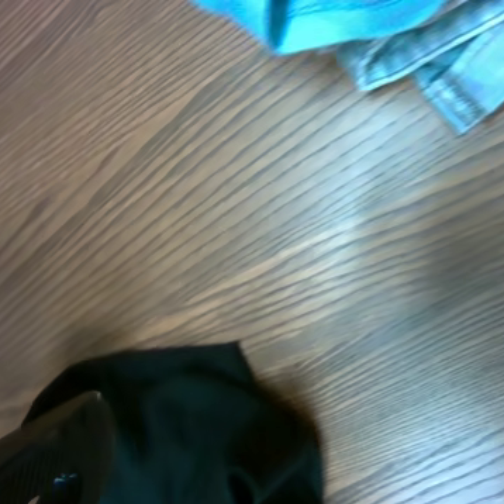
- If the image were rotated a full 360 degrees, which side would the garment at [472, 55] be on, left or right?
- Right.
- Which vertical rule-of-thirds line is the garment at [472, 55] nearer to: left or right?
- Right.
